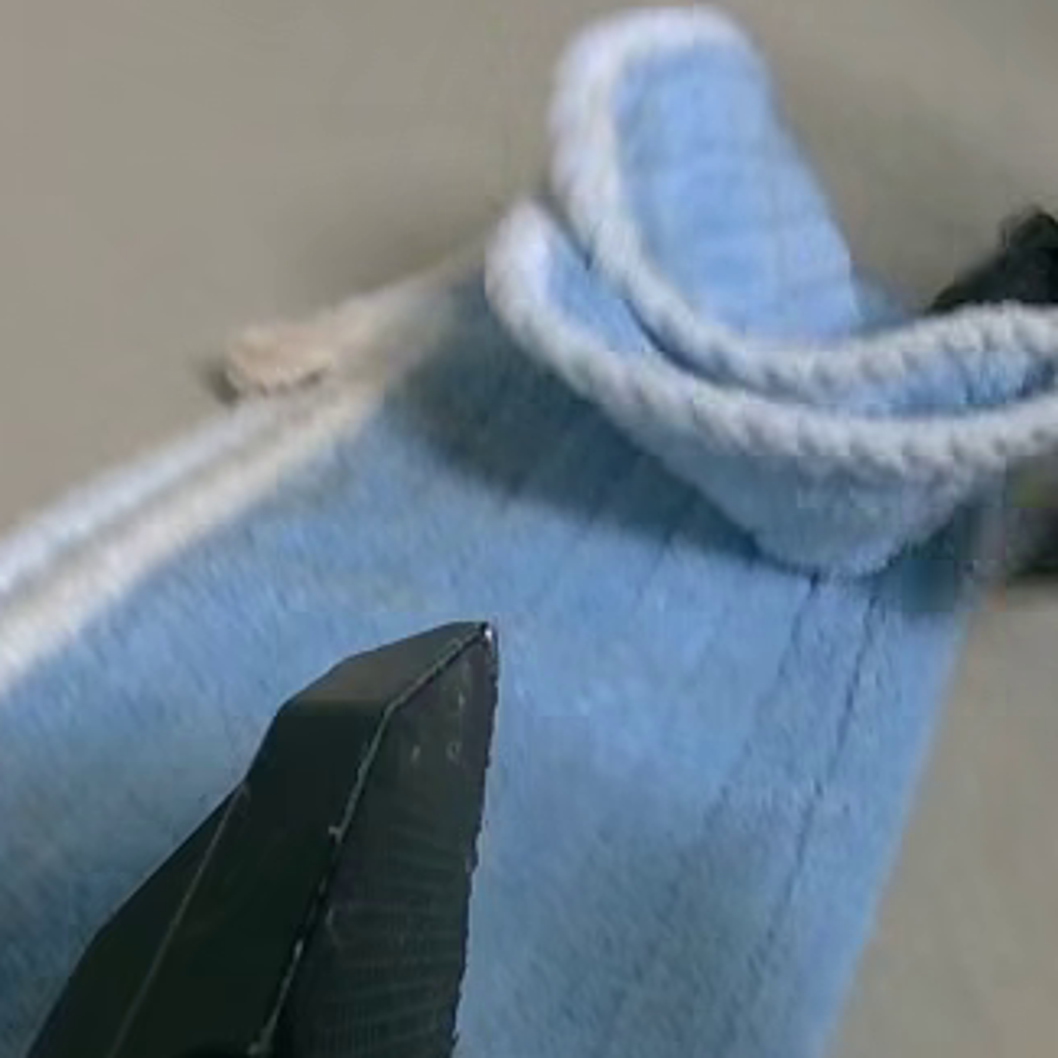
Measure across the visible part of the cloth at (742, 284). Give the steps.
Actual size ≈ 8.0 cm
Edge pixels: (551, 121), (984, 490)
Size in the image = √((984 − 551)² + (490 − 121)²) = 569 px
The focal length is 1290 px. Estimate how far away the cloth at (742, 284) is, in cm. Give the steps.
Depth = focal length × actual size / size in the image = 1290 × 8.0 / 569 = 18.1 cm
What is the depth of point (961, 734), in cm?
20.9
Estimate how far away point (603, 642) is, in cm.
17.8
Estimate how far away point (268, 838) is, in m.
0.069
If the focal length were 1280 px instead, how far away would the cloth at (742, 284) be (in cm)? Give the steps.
Depth = focal length × actual size / size in the image = 1280 × 8.0 / 569 = 18.0 cm
